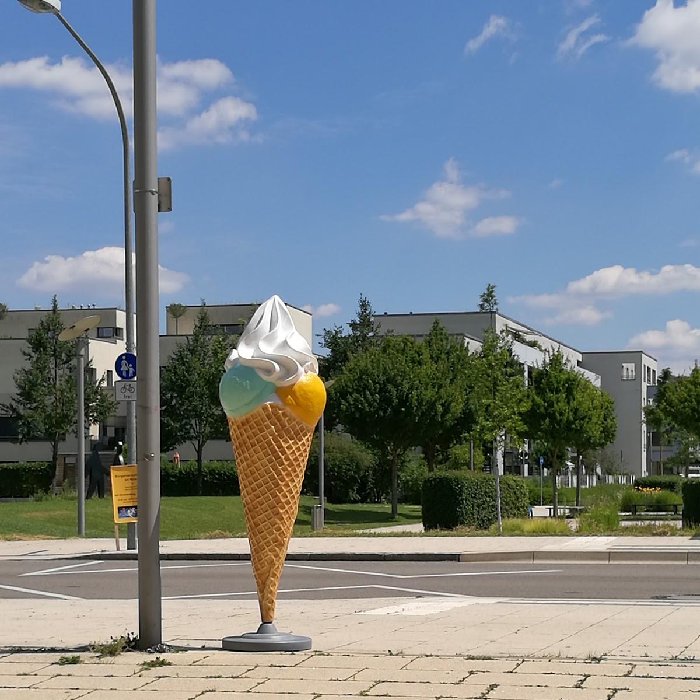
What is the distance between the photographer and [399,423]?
46.8 meters

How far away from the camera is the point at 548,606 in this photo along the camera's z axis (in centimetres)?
1241

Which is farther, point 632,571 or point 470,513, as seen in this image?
point 470,513

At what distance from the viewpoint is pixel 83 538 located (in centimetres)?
2658

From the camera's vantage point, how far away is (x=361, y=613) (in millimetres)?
11820

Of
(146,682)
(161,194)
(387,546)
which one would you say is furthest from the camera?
(387,546)

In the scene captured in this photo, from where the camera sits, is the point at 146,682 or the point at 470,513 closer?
the point at 146,682

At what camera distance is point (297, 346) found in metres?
8.54

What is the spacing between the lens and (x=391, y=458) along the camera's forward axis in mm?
49469

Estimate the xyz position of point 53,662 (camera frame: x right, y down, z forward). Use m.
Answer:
(-2.08, 2.20, 8.08)

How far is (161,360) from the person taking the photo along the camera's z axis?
70.9 metres

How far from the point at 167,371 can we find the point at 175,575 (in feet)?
122

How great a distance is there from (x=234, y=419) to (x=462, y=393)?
40.5 meters

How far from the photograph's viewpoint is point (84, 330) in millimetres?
25266

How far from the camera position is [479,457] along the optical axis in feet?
189

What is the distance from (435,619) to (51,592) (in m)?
6.79

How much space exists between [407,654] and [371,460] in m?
48.8

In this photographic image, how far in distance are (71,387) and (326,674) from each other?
4326 cm

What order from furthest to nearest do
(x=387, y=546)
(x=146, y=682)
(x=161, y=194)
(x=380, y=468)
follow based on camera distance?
(x=380, y=468) > (x=387, y=546) > (x=161, y=194) > (x=146, y=682)

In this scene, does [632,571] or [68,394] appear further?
[68,394]

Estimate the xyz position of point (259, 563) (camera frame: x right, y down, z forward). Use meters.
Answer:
(-0.67, 1.58, 8.51)

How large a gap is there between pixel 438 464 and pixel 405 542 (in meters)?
35.2

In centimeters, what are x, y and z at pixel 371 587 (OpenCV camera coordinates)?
(29, 323, 1559)
